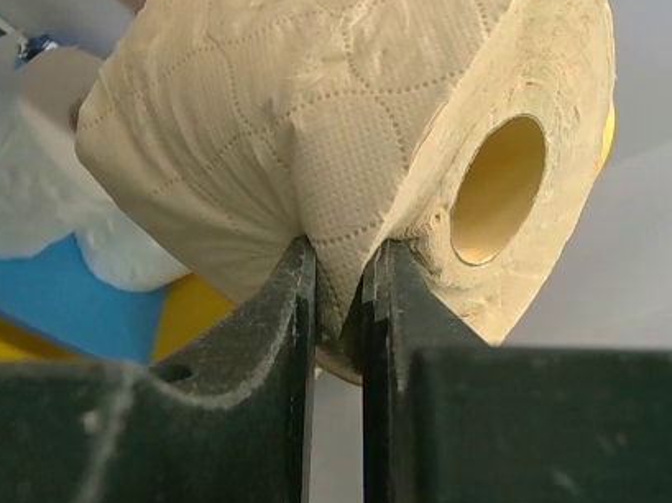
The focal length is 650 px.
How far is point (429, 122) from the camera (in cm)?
12.6
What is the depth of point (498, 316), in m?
0.19
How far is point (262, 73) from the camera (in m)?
0.14
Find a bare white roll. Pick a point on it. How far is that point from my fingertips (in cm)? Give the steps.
Where the fingertips would meet: pixel (348, 248), depth ≈ 14.9 cm
Bare white roll: pixel (352, 96), depth ≈ 13.2 cm
Forward = object depth − fingertip depth = 13.2 − 14.9 = -1.7 cm
Right of the fingertips ≈ 0.2 cm
Down from the fingertips ≈ -3.3 cm
Straight-line distance = √(forward² + right² + down²) = √((-1.7)² + 0.2² + (-3.3)²) = 3.7 cm
